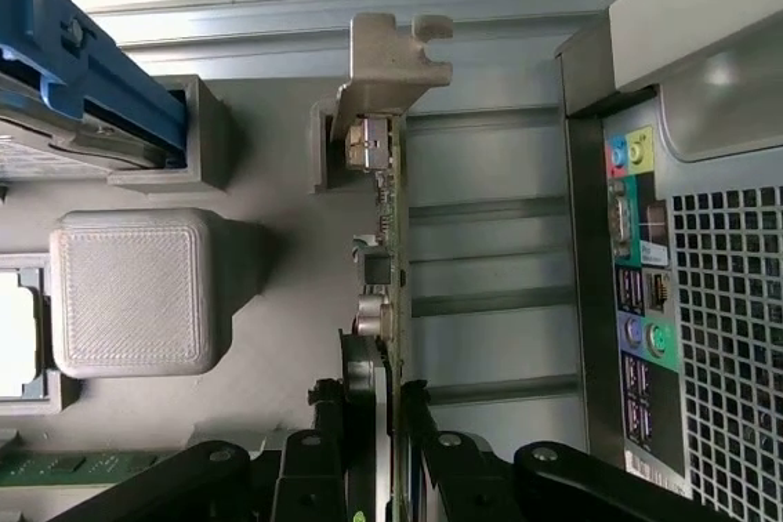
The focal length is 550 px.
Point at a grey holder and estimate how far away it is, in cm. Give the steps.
Location: (151, 285)
Endpoints: (159, 209), (163, 375)
Size in the image = √((163 - 159)² + (375 - 209)²) = 166 px
Actual size ≈ 2.8 cm
Distance from the camera = focal length × actual size / size in the image = 550 × 2.8 / 166 = 9.3 cm
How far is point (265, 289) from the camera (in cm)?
23.2
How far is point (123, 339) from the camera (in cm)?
9.1
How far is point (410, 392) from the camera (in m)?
0.147
